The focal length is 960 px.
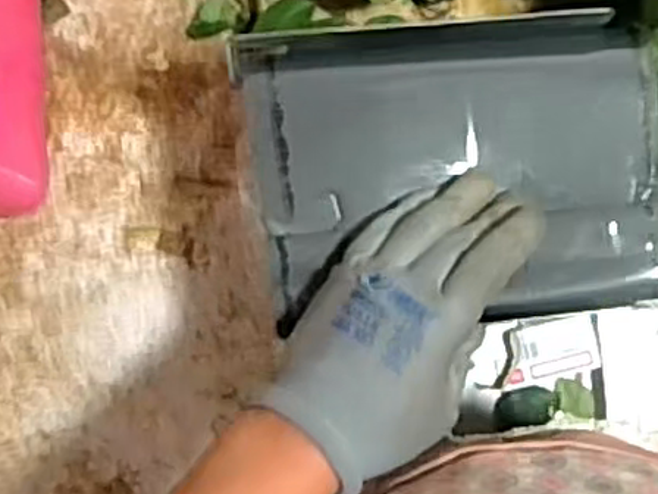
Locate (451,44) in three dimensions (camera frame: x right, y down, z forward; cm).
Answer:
(6.6, -10.6, 51.7)

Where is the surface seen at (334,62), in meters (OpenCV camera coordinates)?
(0.004, -0.093, 0.507)

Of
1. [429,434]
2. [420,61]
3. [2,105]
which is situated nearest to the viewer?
[429,434]

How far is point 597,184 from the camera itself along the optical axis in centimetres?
49.4

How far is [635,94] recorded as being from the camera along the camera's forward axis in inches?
19.25

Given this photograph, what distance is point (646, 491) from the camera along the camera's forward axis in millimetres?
406

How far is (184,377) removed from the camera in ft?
2.14

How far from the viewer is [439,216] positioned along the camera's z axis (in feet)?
1.57

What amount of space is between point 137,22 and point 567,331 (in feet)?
1.12

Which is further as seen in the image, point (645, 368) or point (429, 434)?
point (645, 368)

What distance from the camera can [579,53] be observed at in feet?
1.66

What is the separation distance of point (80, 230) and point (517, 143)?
0.30m

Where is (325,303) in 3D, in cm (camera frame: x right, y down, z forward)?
(-0.1, 2.7, 46.4)

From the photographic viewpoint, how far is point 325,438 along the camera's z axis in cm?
43.2

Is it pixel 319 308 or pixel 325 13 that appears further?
pixel 325 13

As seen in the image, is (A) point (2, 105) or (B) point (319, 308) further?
(A) point (2, 105)

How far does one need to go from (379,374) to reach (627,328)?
25.8cm

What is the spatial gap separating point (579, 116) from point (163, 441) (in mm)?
349

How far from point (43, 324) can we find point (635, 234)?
38.5 cm

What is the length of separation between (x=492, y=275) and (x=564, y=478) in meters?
0.10

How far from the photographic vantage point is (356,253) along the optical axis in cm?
47.0

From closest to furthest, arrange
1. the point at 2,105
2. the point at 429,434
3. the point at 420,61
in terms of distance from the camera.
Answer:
1. the point at 429,434
2. the point at 420,61
3. the point at 2,105

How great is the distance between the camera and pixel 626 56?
49.5cm
